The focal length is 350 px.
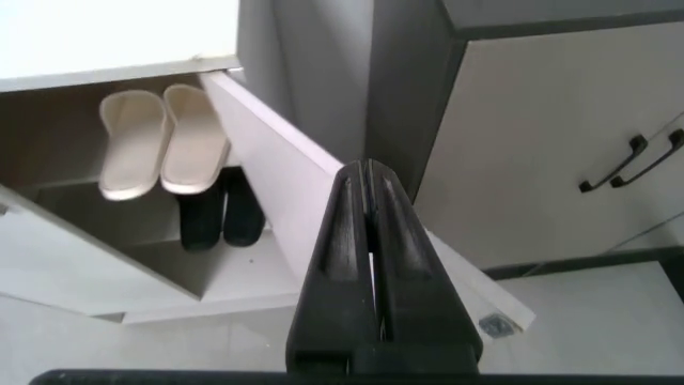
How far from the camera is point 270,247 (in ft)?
3.002

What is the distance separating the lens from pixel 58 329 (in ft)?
3.146

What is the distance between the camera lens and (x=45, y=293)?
70.6 cm

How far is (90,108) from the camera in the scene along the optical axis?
575mm

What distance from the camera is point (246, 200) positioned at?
2.339 ft

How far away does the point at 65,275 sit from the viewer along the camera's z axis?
62.9 centimetres

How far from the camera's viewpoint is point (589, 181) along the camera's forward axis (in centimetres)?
50.8

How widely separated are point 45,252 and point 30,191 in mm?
97

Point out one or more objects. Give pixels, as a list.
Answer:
- door (290, 182)

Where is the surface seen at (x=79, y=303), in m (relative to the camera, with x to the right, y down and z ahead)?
(-0.589, 0.253, 0.793)

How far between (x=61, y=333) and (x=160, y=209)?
55.1cm

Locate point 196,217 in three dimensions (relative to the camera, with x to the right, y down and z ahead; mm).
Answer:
(-279, 50, 685)

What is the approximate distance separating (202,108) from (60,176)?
0.755ft

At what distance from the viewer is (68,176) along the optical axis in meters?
0.512
